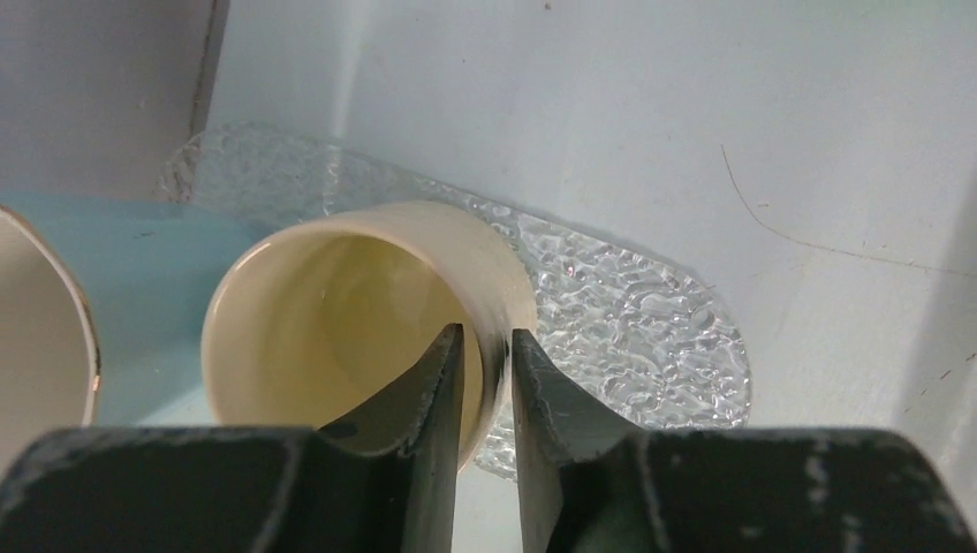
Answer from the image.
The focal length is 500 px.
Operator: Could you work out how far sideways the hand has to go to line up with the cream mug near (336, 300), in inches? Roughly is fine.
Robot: Roughly 3 inches left for the cream mug near (336, 300).
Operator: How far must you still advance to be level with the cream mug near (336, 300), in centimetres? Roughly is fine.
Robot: 5 centimetres in the pointing direction.
